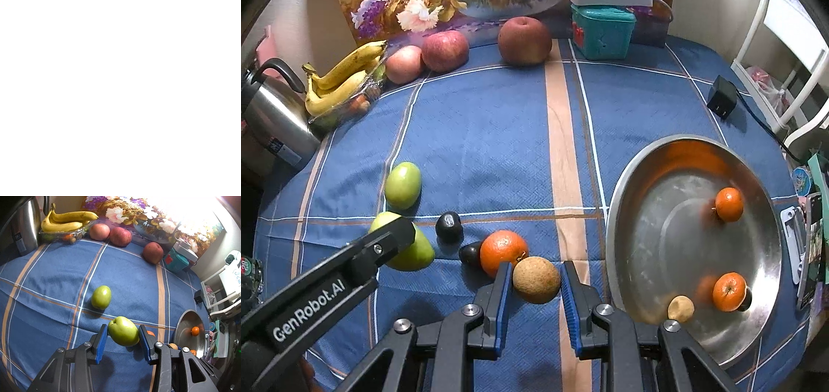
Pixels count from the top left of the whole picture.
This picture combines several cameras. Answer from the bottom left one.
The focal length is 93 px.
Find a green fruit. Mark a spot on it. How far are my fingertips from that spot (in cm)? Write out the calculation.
Where the fingertips would meet: at (121, 326), depth ≈ 13.1 cm
Green fruit: at (123, 331), depth ≈ 10.9 cm
Forward = object depth − fingertip depth = 10.9 − 13.1 = -2.2 cm
Right of the fingertips ≈ 0.2 cm
Down from the fingertips ≈ 0.1 cm
Distance = √(forward² + right² + down²) = √((-2.2)² + 0.2² + 0.1²) = 2.2 cm
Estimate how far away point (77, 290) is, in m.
0.190
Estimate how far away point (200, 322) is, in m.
0.267
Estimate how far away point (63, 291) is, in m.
0.178
